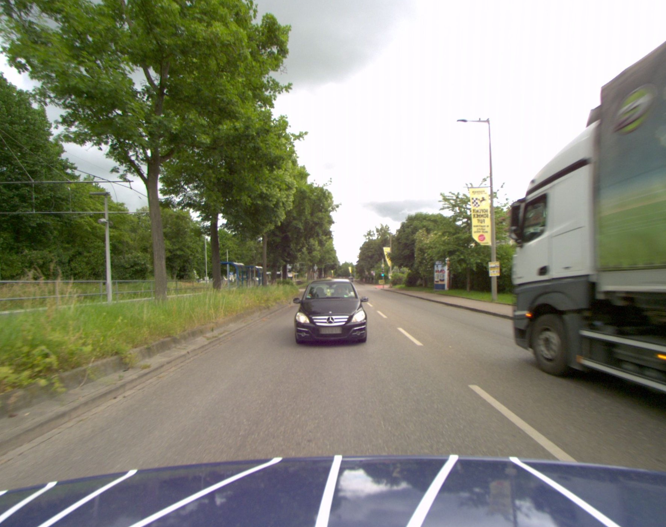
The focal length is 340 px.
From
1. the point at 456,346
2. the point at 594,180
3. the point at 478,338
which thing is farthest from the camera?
the point at 478,338

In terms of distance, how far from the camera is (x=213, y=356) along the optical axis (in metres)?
7.80

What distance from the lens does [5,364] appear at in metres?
3.89

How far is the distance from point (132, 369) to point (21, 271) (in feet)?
81.4

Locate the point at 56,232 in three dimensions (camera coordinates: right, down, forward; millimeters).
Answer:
(-23153, -2543, 29357)

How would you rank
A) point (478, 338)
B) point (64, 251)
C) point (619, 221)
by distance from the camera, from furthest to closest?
point (64, 251) > point (478, 338) > point (619, 221)

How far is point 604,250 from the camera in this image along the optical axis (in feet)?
13.9

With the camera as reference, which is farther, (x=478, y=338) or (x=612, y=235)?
(x=478, y=338)

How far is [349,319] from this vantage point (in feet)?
27.1

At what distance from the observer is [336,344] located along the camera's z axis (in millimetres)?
8660

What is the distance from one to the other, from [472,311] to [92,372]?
1623cm

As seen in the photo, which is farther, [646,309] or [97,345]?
[97,345]

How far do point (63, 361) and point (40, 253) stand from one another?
84.3 feet

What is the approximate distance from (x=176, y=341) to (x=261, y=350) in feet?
6.28

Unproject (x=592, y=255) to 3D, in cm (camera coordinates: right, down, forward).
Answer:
(339, -10, 441)

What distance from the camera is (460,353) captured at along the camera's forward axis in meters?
7.40

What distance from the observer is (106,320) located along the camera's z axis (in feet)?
21.5

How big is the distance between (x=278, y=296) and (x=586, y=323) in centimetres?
1735

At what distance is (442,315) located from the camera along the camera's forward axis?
15.3m

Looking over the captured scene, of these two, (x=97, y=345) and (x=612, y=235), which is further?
(x=97, y=345)

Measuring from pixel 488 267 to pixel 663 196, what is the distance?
76.9ft

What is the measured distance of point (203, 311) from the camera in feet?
33.4

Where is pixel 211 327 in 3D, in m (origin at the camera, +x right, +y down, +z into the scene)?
(-3.46, 1.84, 9.75)
